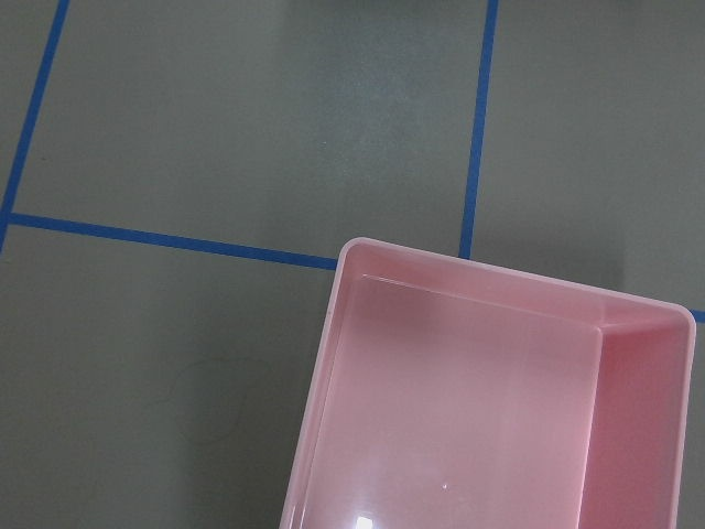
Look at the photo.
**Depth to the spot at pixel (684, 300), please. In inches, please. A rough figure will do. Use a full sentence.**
From where the picture was taken, the spot at pixel (684, 300) is about 18 in away.

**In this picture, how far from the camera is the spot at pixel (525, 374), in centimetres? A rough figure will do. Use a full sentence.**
From the lens, the spot at pixel (525, 374) is about 43 cm away.

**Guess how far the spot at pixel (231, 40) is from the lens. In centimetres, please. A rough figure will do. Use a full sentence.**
The z-distance from the camera to the spot at pixel (231, 40) is 47 cm.

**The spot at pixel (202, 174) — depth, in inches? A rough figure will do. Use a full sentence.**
The distance from the camera to the spot at pixel (202, 174) is 18 in.

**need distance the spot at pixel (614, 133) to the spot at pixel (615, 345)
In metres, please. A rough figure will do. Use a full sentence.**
A string stretched from the spot at pixel (614, 133) to the spot at pixel (615, 345) would measure 0.20 m.

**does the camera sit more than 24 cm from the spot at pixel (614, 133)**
yes

